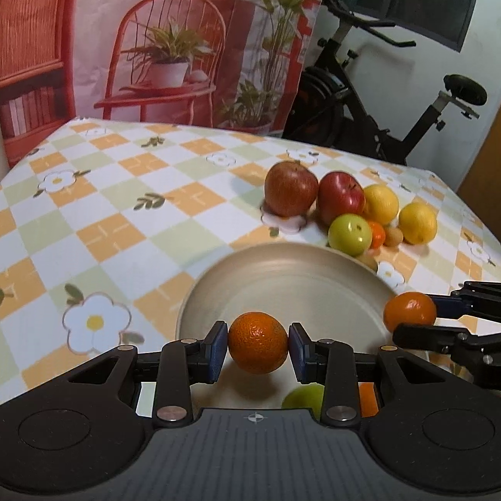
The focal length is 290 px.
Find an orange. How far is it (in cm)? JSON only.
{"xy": [256, 338], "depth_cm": 14.1}
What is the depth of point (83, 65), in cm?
50.8
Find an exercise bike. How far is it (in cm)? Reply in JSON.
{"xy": [318, 120], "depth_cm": 129.1}
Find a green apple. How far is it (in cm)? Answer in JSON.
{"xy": [348, 232], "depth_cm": 27.2}
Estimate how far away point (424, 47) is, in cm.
95.1
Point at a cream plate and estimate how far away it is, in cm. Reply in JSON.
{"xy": [318, 288], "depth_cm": 25.0}
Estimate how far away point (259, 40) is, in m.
0.861
